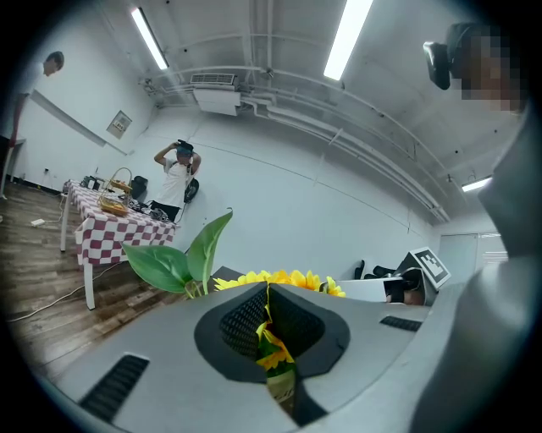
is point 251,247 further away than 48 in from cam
Yes.

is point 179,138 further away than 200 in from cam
No.

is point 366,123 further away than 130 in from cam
No.

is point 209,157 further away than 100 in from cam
No.

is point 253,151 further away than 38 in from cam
Yes.

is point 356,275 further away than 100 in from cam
No.

